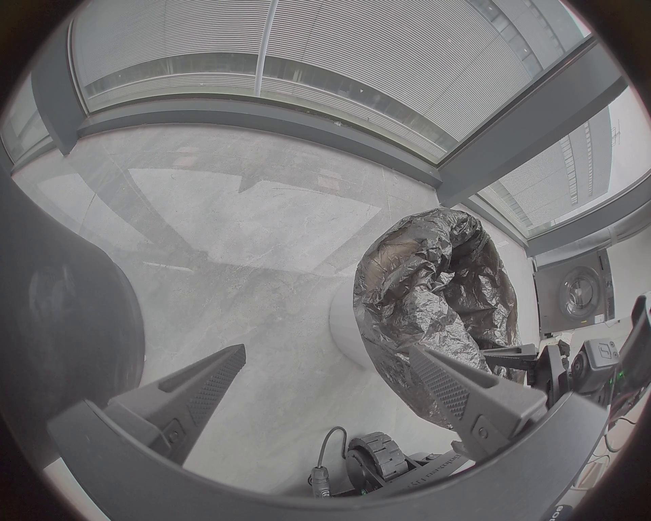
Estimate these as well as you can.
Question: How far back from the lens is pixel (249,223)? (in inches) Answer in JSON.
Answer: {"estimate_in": 12.5}

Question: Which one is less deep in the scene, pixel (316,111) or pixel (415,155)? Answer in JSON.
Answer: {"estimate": "pixel (316,111)"}

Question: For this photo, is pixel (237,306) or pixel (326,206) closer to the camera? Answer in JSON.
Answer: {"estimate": "pixel (237,306)"}

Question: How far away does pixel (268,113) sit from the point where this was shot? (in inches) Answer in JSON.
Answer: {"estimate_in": 14.2}

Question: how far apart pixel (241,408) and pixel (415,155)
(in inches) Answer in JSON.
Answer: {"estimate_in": 33.2}

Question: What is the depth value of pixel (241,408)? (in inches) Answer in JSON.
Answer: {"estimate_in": 8.9}

